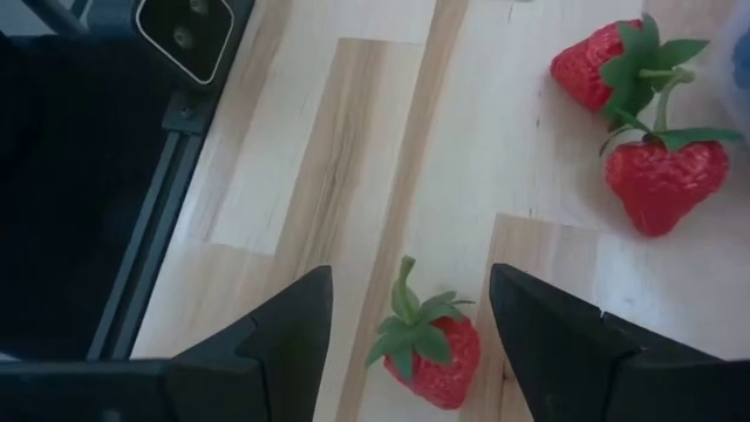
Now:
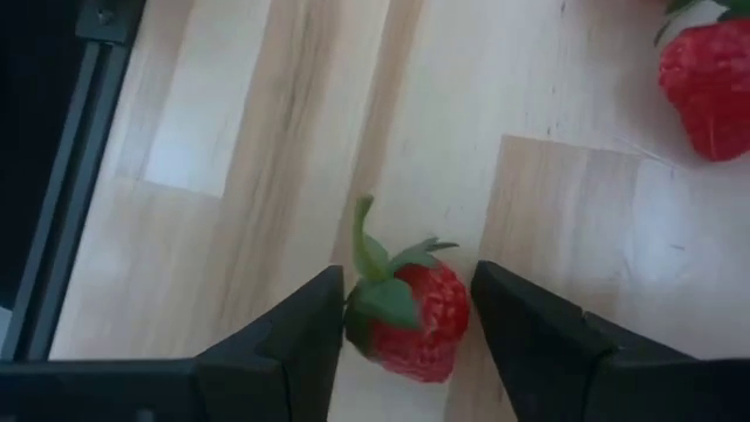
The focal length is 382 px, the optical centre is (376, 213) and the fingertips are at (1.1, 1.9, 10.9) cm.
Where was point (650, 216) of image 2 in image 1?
[608, 276]
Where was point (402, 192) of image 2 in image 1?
[421, 253]
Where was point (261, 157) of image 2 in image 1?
[307, 225]
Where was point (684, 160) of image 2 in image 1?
[628, 235]
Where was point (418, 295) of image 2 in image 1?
[440, 335]
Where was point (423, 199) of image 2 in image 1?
[437, 259]
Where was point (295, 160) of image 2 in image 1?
[335, 228]
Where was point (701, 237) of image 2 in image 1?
[645, 294]
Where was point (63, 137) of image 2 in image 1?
[143, 208]
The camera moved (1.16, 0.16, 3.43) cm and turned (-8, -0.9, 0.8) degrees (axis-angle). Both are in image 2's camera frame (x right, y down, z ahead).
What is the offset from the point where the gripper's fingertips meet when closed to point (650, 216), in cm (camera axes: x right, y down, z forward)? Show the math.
In image 1: (608, 276)
Lens distortion: small
Without the rotation = (608, 276) rotated by (8, 0.9, -0.8) degrees = (614, 219)
Parallax in x = 614 - 650 = -36 px
Pixels from centre = 614 - 376 = 238 px
Depth = (focal length * move right - pixels from centre * move ahead) / parallax = (382 * 1.16 - 238 * 3.43) / (-36) = (443.12 - 816.34) / (-36) = -373.22 / (-36) = 10.4 cm
Right of the camera = (x - centre x) * depth / focal length = (650 - 376) * 10.4 / 382 = 7.5 cm
Down from the camera = (y - centre y) * depth / focal length = (216 - 213) * 10.4 / 382 = 0.1 cm
From the fingertips = (right, down, depth) - fingertips = (7.5, 0.1, 10.4) - (1.1, 1.9, 10.9) = (6.4, -1.8, -0.5) cm
Between the fingers? no
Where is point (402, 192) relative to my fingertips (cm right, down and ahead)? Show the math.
In image 1: (421, 253)
Lens distortion: small
Without the rotation = (421, 253) rotated by (8, 0.9, -0.8) degrees = (427, 199)
Parallax in x = 427 - 402 = 25 px
Pixels from centre = 427 - 376 = 51 px
Depth = (focal length * move right - pixels from centre * move ahead) / parallax = (382 * 1.16 - 51 * 3.43) / 25 = (443.12 - 174.93) / 25 = 268.19 / 25 = 10.7 cm
Right of the camera = (x - centre x) * depth / focal length = (402 - 376) * 10.7 / 382 = 0.7 cm
Down from the camera = (y - centre y) * depth / focal length = (192 - 213) * 10.7 / 382 = -0.6 cm
From the fingertips = (right, down, depth) - fingertips = (0.7, -0.6, 10.7) - (1.1, 1.9, 10.9) = (-0.4, -2.5, -0.2) cm
Between the fingers? no
